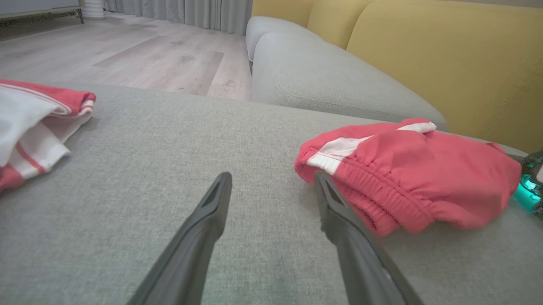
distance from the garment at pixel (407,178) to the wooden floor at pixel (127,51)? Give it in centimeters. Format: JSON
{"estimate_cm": 205.9}

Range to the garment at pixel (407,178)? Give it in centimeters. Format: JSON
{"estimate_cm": 13.7}

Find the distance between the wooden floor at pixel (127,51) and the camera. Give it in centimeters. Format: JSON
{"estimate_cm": 155.9}

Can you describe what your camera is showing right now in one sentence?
My two dark gripper fingers are over a grey seat, with a crumpled red and white cloth item on the right, another on the left, yellow cushions behind and a pale plank floor in the background.

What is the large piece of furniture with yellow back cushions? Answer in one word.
Sofa

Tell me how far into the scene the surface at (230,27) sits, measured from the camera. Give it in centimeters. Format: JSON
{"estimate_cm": 305.7}

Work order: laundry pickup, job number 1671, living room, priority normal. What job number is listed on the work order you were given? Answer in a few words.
Job number 1671

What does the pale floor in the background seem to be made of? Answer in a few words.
Wood or wood-look planks

